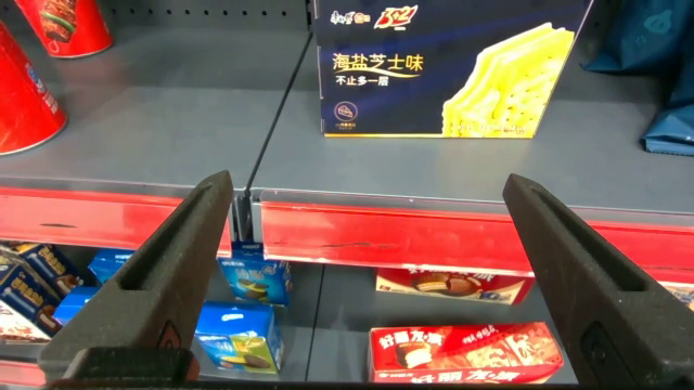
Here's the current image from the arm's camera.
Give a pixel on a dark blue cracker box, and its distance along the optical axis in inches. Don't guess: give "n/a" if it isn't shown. column 450, row 70, 9.0 in
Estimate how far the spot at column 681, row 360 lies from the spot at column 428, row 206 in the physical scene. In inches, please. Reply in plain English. That's roughly 6.4 in.
